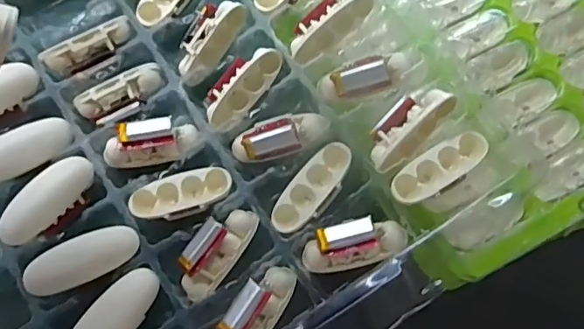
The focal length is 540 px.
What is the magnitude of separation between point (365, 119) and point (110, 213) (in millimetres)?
173

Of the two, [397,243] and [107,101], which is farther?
[107,101]

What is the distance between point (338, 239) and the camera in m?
0.325

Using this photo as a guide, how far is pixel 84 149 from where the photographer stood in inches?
13.99

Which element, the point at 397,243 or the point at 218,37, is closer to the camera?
the point at 397,243

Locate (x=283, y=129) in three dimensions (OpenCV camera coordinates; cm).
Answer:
(-0.5, -2.2, 34.5)

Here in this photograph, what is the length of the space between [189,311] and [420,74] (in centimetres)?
20.5

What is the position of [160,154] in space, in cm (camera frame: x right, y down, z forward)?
(-8.9, -0.7, 36.7)

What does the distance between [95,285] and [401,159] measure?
199 mm

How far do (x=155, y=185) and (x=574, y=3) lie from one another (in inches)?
14.20

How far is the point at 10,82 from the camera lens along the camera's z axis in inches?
14.26

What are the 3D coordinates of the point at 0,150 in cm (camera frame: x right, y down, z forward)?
(-18.3, -0.9, 34.2)

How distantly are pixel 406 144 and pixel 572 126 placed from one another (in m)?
0.160

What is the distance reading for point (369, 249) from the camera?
0.333m

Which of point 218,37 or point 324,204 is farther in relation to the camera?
point 218,37

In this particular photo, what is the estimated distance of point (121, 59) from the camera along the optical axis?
0.381 m

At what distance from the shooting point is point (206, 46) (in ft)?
1.217

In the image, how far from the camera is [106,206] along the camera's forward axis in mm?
345

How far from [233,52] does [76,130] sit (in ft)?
0.384

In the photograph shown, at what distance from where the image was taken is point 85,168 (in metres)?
0.349

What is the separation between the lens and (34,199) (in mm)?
334
